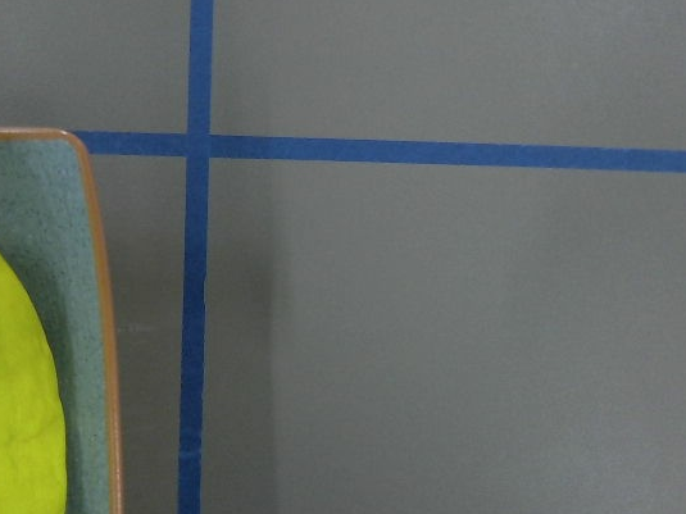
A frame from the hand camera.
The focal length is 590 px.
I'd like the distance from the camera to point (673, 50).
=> 27.6 cm or so.
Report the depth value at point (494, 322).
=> I'd estimate 27.3 cm.
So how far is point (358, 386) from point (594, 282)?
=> About 11.8 cm.
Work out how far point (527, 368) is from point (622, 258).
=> Close to 6.7 cm.
